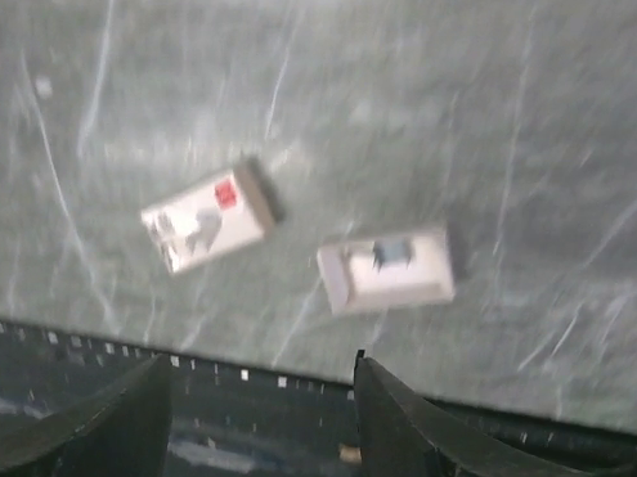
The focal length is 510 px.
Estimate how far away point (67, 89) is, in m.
0.223
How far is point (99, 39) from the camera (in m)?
0.209
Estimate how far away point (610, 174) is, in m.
0.182
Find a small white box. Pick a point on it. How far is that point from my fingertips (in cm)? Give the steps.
Where the fingertips would meet: at (262, 363), depth ~ 14.9 cm
Small white box: at (221, 216), depth ~ 21.3 cm
Ahead = object depth - fingertip depth = 21.3 - 14.9 = 6.4 cm
Right of the fingertips ~ -2.0 cm
Down from the fingertips ~ -5.4 cm
Total distance = sqrt(ahead**2 + right**2 + down**2) = sqrt(6.4**2 + (-2.0)**2 + (-5.4)**2) = 8.6 cm
